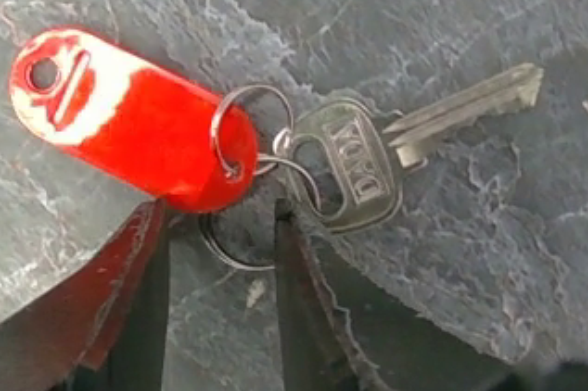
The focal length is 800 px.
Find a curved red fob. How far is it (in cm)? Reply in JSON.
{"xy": [104, 104], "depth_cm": 14.6}
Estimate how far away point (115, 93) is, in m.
0.146
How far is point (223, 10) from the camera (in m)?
0.151
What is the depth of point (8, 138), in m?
0.153
